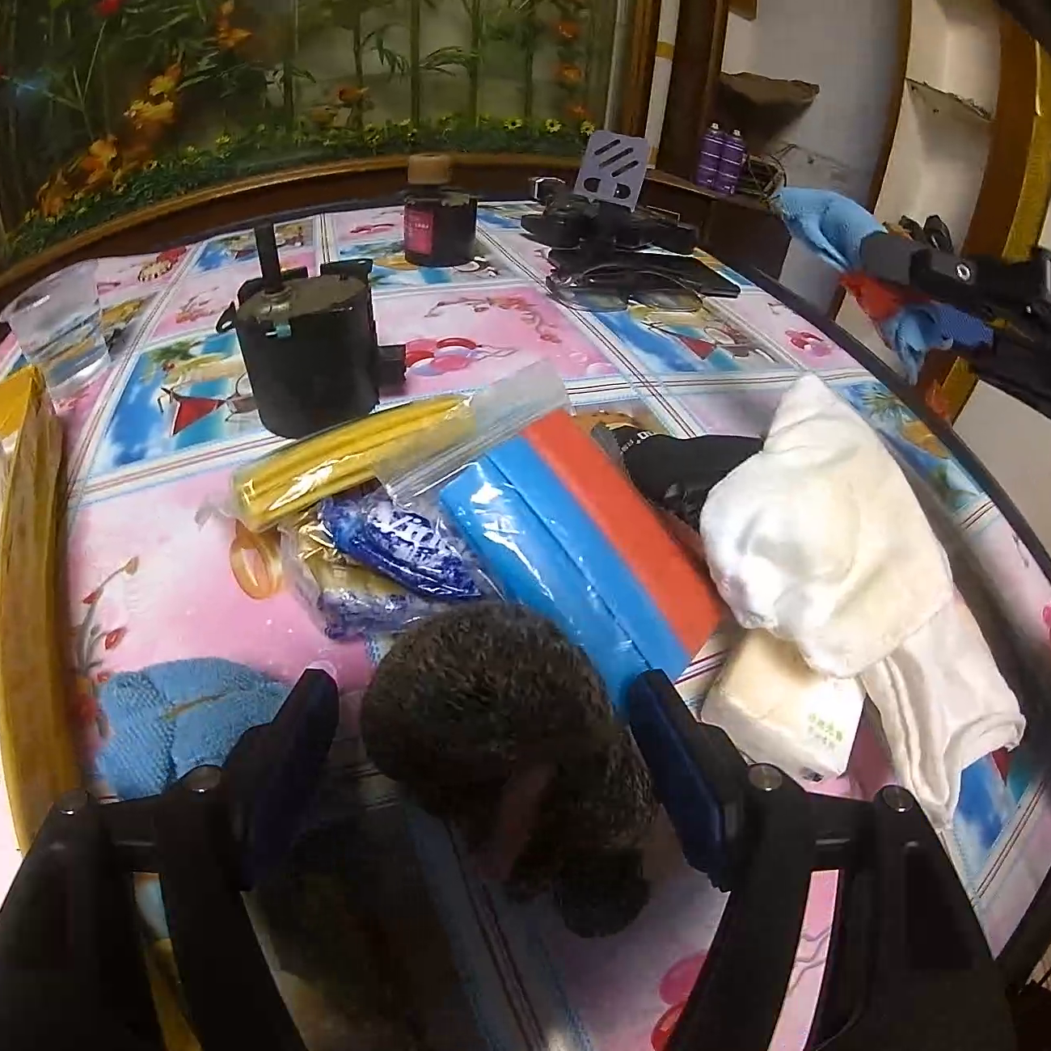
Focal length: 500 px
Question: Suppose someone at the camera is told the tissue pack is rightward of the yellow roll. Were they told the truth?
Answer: yes

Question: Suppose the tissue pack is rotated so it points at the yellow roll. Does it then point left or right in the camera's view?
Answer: left

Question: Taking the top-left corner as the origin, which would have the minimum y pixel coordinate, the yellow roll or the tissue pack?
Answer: the yellow roll

